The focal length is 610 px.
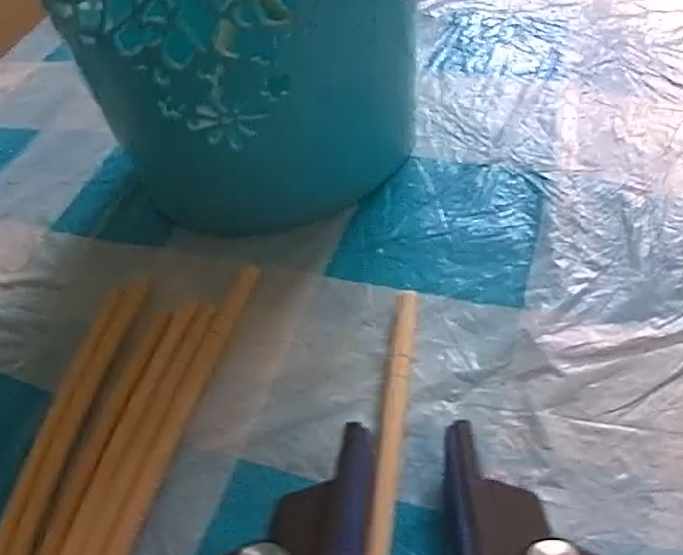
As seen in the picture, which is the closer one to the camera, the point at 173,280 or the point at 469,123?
the point at 173,280

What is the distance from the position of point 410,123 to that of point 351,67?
45 mm

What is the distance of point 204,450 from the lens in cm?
13.8

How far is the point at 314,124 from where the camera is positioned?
6.18 inches

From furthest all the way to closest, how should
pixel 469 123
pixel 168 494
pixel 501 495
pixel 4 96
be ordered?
1. pixel 4 96
2. pixel 469 123
3. pixel 168 494
4. pixel 501 495

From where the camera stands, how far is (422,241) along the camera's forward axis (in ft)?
0.561

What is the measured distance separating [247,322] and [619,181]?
0.120 meters

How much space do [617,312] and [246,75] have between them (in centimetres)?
11.0

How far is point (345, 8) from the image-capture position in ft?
0.446

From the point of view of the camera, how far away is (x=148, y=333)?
0.530 feet

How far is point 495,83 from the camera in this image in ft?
0.716

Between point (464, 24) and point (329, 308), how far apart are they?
163 millimetres

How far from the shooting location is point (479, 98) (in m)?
0.214

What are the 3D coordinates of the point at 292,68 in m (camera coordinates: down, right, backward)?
(-0.051, -0.013, -0.141)

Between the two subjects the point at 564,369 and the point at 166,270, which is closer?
the point at 564,369

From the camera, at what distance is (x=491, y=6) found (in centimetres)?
26.2

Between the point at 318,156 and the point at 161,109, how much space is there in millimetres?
45

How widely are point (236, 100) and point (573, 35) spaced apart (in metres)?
0.166

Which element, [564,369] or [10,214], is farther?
[10,214]

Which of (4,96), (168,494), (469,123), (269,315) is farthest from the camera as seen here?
(4,96)

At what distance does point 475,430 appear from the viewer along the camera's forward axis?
0.428 feet

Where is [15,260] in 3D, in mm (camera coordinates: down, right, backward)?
(-7, -118, -197)

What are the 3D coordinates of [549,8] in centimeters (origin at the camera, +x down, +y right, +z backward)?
(-12.8, 9.5, -25.4)
